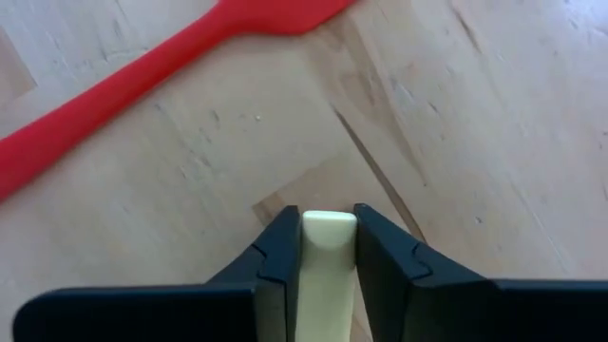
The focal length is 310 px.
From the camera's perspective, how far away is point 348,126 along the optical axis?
84 millimetres

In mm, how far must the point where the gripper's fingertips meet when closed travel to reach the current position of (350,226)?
25

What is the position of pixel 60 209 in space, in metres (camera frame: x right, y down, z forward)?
(-0.062, 0.010, 0.079)

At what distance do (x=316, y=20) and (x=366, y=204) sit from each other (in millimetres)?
52

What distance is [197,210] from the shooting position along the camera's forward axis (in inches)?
3.22

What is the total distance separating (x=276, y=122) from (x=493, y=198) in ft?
0.200

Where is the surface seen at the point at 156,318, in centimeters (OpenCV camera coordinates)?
(-1.6, 1.7, 3.4)

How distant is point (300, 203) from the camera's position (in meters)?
0.083

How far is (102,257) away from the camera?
0.262ft

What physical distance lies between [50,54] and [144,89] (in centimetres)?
2.7

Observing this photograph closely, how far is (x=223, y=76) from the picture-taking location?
0.274ft

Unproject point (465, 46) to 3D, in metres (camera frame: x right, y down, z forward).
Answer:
(0.044, -0.034, 0.084)

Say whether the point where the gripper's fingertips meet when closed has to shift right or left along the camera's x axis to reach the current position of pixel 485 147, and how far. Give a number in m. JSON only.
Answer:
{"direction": "right", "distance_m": 0.039}

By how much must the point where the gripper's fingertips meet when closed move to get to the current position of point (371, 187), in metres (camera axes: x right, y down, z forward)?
(0.008, -0.014, -0.026)

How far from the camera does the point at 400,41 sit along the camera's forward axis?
0.274 ft

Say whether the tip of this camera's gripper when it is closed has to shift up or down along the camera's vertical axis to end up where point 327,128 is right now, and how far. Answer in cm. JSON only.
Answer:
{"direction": "up", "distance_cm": 3.0}

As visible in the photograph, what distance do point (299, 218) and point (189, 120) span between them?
0.040 meters

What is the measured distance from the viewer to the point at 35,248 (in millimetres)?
80

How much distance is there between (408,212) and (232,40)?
0.216 ft

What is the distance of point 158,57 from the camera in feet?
0.273

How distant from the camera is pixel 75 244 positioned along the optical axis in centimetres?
7.9

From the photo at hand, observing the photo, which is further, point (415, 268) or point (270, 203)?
point (270, 203)

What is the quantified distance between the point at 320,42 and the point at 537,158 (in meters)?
0.067
